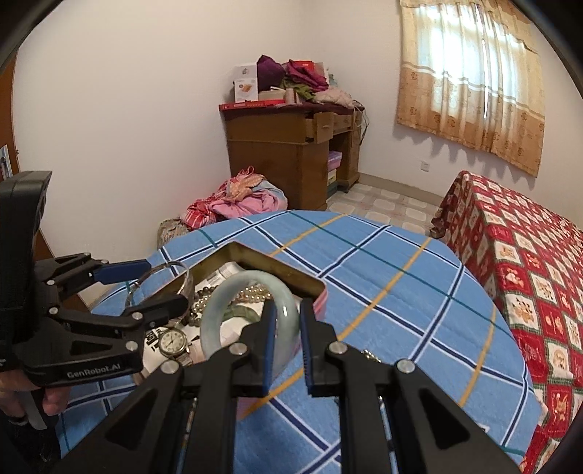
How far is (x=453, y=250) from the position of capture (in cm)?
74.8

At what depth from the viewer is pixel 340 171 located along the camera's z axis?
185.7cm

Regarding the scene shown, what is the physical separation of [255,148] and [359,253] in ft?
3.710

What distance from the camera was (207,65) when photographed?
908mm

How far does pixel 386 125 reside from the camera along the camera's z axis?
1.664 meters

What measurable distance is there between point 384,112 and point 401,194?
31.91 inches

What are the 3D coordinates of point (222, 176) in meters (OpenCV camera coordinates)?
(-0.409, -0.481, 1.392)

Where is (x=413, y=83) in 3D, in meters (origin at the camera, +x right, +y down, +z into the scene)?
(1.079, -1.382, 1.247)

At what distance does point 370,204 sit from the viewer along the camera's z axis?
1775mm

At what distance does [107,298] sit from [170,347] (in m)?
0.151

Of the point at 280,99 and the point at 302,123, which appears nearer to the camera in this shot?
the point at 302,123

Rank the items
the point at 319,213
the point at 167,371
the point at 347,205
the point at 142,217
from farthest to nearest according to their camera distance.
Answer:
the point at 347,205 > the point at 142,217 > the point at 319,213 > the point at 167,371

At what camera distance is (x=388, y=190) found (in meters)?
2.003

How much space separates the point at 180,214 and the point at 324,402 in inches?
50.74

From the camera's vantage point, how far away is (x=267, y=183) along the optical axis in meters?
1.269

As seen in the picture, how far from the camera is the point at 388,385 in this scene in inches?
2.38

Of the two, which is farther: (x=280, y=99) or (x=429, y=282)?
(x=280, y=99)

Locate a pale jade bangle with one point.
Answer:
[215,314]
